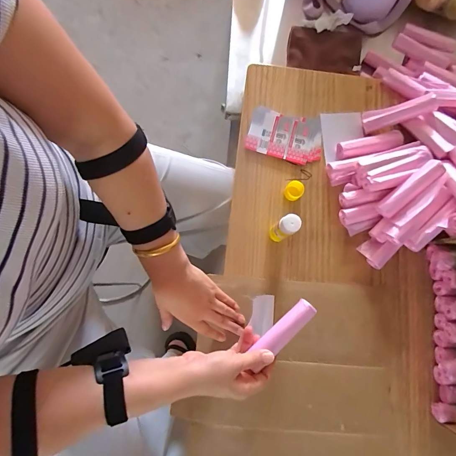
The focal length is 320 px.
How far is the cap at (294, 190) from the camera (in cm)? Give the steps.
Edge pixels: (294, 179), (294, 201)
Real span ≈ 3.9 cm
Span in pixels = 201 − 179 = 22 px
Distance from the camera = focal length × real span ÷ span in pixels = 320 × 3.9 ÷ 22 = 56.7 cm
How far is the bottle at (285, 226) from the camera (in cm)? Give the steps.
Edge pixels: (269, 237), (301, 218)
Real span ≈ 5.9 cm
Span in pixels = √((301 − 269)² + (237 − 218)²) = 37 px
Distance from the camera = focal length × real span ÷ span in pixels = 320 × 5.9 ÷ 37 = 51.0 cm
